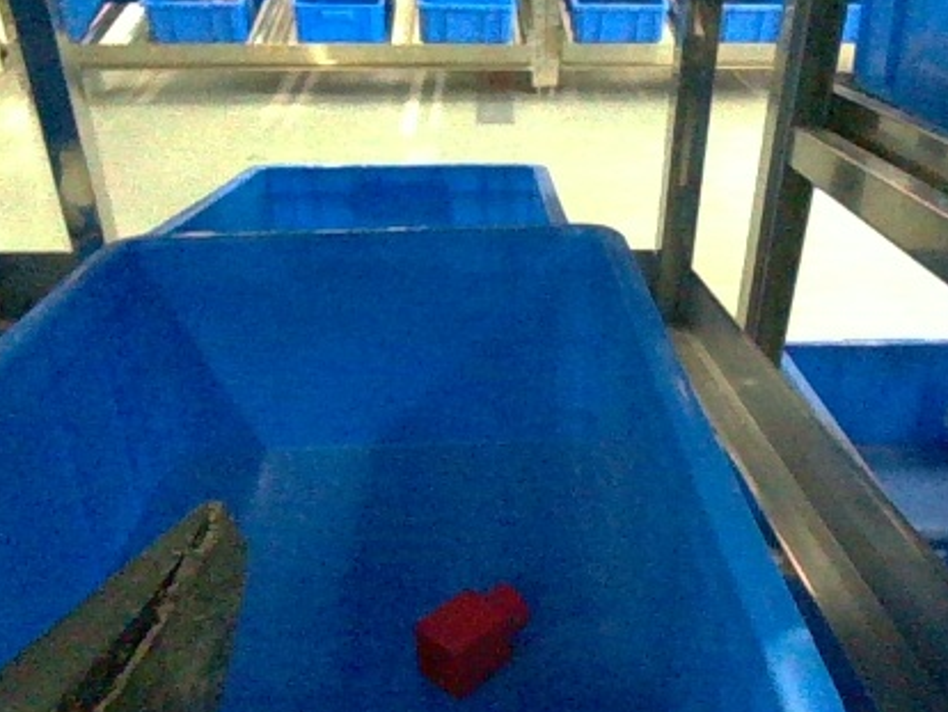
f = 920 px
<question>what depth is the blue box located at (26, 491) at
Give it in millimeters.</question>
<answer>447 millimeters</answer>
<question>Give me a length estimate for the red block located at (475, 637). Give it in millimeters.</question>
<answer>62 millimeters</answer>
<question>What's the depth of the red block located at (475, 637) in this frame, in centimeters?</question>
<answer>45.7 centimeters</answer>
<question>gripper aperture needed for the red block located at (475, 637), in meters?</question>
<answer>0.044 meters</answer>
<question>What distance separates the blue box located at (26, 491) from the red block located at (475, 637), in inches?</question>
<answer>9.0 inches</answer>
